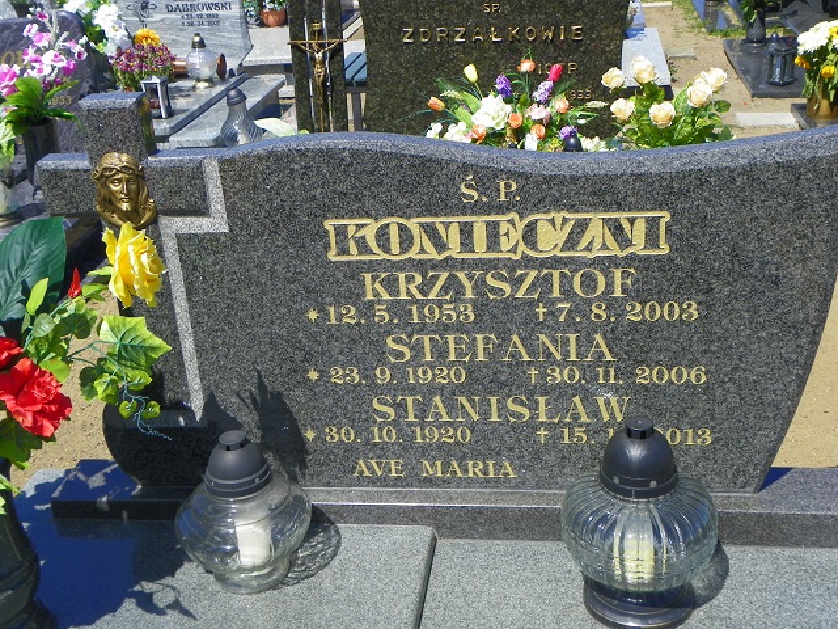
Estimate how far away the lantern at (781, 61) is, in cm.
535.0
